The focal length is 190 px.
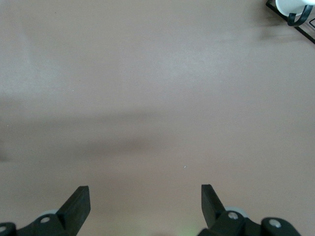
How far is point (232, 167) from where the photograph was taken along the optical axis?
0.635 metres

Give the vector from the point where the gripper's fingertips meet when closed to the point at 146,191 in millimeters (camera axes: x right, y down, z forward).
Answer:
(-32, 195, 496)

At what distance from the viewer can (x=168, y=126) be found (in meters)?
0.615

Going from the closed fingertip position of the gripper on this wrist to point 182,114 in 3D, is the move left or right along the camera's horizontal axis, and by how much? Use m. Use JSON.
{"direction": "right", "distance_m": 0.086}

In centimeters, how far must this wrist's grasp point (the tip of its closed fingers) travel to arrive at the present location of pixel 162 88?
45.8

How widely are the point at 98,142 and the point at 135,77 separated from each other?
247 mm

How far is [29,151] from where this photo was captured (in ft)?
2.111

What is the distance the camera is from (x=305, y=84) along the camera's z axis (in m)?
0.580

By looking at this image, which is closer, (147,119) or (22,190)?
(147,119)

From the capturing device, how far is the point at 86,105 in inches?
24.04

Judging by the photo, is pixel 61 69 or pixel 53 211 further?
pixel 53 211

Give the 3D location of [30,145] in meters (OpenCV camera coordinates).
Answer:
(-0.433, 0.090, 0.639)

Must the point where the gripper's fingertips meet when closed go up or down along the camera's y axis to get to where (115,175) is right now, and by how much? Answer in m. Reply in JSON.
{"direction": "down", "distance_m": 0.136}

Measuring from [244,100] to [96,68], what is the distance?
472 millimetres

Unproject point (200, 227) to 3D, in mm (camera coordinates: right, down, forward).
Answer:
(150, 391, 679)

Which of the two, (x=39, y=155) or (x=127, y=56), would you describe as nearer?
(x=127, y=56)

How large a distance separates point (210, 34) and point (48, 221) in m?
0.592

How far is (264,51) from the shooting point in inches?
22.28

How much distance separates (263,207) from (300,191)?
13.3cm

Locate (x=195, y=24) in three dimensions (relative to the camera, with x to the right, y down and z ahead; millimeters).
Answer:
(109, -277, 558)

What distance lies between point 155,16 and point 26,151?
0.612 meters

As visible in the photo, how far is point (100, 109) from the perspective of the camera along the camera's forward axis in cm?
61.1

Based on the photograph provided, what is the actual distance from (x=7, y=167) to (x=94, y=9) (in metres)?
0.603

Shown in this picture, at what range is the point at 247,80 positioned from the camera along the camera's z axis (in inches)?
22.92

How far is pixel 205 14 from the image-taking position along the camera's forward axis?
1.810 feet
